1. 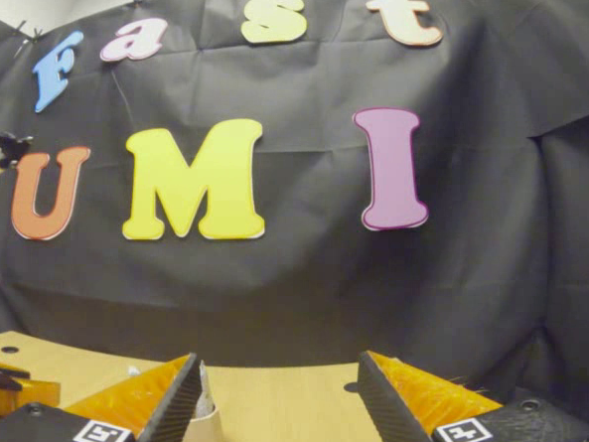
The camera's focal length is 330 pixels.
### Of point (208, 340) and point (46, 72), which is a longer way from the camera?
point (46, 72)

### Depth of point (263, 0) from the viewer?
around 816 mm

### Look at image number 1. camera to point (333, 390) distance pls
around 543 mm

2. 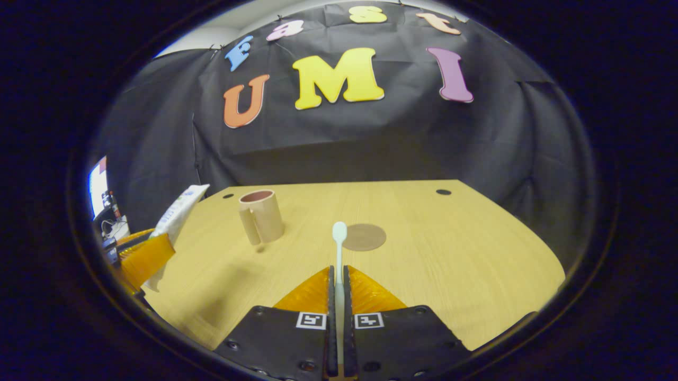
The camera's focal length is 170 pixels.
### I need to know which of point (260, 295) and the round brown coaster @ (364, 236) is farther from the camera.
the round brown coaster @ (364, 236)

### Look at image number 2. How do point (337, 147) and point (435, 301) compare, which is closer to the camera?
point (435, 301)

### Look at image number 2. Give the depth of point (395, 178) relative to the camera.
around 638 mm

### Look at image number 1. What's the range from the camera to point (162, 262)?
around 691 mm

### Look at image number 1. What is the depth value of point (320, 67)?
around 762 mm

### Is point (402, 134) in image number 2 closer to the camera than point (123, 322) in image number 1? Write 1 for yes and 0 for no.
1

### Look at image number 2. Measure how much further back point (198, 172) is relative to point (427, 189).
around 263 mm

